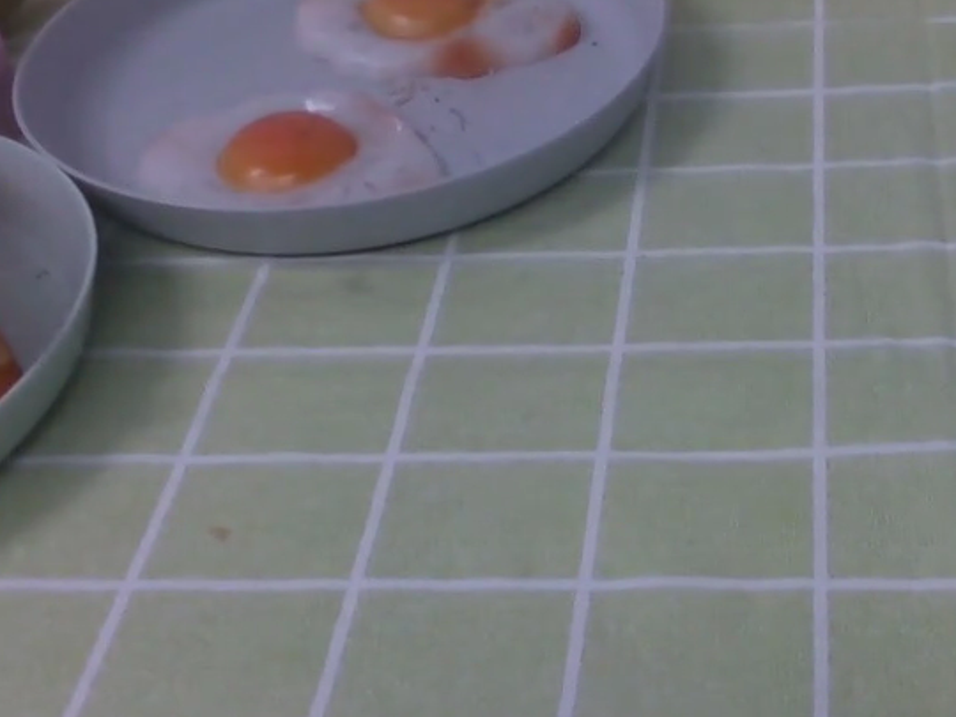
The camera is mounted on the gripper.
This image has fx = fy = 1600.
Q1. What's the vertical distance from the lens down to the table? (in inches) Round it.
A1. 9

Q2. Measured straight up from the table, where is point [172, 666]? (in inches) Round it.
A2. 0

